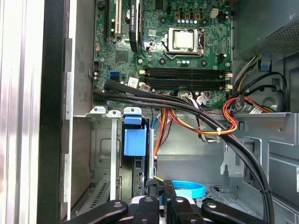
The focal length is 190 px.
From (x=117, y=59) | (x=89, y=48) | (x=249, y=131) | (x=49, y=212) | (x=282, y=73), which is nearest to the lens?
(x=49, y=212)

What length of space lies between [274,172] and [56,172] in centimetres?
30.1

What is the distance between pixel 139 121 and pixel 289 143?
0.164 meters

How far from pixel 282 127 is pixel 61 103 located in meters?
0.236

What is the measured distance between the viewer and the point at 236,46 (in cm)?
33.2

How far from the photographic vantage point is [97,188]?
285 millimetres

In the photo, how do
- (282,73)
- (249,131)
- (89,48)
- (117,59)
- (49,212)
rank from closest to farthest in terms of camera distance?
1. (49,212)
2. (249,131)
3. (89,48)
4. (117,59)
5. (282,73)

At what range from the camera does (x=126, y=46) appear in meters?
0.326

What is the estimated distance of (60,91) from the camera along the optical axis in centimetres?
16.4

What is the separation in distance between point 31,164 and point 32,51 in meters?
0.207

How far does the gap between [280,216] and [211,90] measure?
204 millimetres

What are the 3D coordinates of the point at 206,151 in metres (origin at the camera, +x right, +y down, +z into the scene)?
(0.107, 0.069, 0.345)

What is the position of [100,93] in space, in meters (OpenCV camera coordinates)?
(-0.075, -0.032, 0.282)

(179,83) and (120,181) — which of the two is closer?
(120,181)

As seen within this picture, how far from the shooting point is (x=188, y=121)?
0.344m

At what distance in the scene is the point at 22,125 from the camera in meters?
0.330

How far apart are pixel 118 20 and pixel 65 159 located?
0.824 feet

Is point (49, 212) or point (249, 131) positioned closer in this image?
point (49, 212)

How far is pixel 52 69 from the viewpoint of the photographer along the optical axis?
16.4 centimetres

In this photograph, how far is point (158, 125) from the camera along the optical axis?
33.9 centimetres

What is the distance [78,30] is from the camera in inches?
9.35

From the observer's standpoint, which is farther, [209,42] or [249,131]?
[209,42]

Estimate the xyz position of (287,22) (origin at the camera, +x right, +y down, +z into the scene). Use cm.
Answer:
(16.2, -10.7, 21.5)
